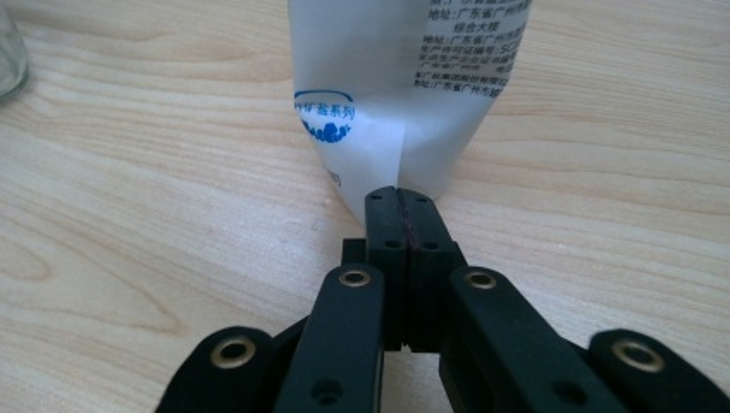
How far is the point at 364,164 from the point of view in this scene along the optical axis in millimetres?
110

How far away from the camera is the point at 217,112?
165 mm

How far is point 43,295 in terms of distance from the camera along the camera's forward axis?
114 mm

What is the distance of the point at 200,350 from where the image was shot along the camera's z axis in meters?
0.057

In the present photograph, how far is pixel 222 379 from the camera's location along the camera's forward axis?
2.04 inches

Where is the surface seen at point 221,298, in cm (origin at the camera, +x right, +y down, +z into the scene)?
(-4.4, 2.9, 11.6)

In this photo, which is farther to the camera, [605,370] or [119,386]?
[119,386]

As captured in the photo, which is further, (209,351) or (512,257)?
(512,257)

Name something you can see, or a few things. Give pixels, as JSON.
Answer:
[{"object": "standing pouch", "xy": [403, 93]}]

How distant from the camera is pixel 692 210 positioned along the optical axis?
141 millimetres

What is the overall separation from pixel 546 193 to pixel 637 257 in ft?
0.120

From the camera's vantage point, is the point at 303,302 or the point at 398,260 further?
the point at 303,302

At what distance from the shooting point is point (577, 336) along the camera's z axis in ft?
0.366

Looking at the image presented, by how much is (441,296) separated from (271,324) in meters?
0.058

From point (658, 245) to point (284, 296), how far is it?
0.130m

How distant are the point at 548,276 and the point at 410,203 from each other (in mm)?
60

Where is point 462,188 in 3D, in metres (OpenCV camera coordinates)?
(0.038, -0.007, 0.144)

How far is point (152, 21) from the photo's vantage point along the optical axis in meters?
0.207
